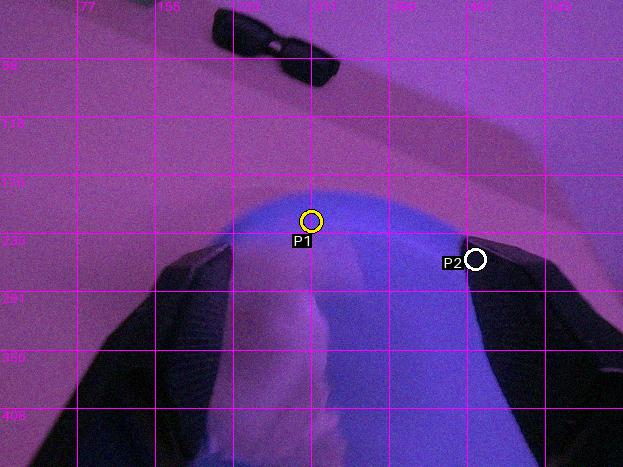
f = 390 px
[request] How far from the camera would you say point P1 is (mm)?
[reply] 205
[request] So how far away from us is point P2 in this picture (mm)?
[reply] 91
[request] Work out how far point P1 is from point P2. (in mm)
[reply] 120
